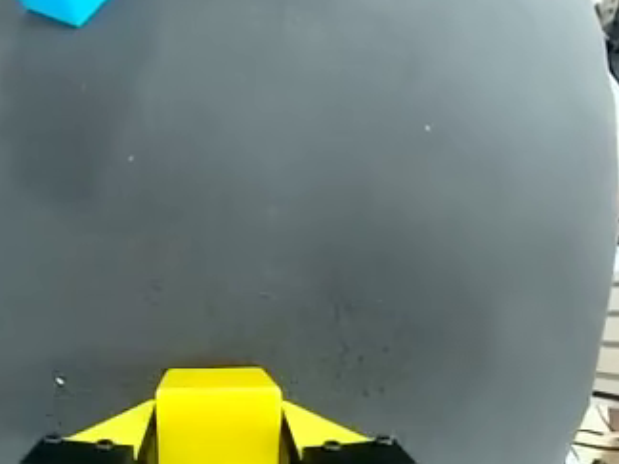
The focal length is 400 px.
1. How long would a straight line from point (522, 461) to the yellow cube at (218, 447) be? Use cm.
Just about 15.1cm.
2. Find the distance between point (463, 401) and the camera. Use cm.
About 14.1cm from the camera.
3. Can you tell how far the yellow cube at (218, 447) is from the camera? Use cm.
Around 8.4cm.
